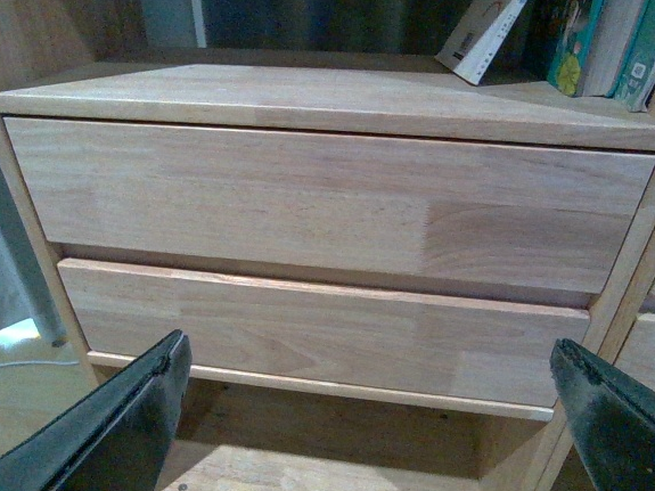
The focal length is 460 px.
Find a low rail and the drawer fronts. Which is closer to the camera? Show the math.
Low rail: pixel (308, 477), depth ≈ 76.7 cm
Drawer fronts: pixel (319, 204), depth ≈ 40.5 cm
Depths: 40.5 < 76.7
Closer to the camera: drawer fronts
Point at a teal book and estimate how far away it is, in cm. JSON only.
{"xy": [586, 34], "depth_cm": 38.4}
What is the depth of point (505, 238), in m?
0.39
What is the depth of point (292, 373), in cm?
52.5
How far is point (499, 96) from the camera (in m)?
0.41
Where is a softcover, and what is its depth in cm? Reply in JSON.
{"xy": [488, 31], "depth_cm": 44.5}
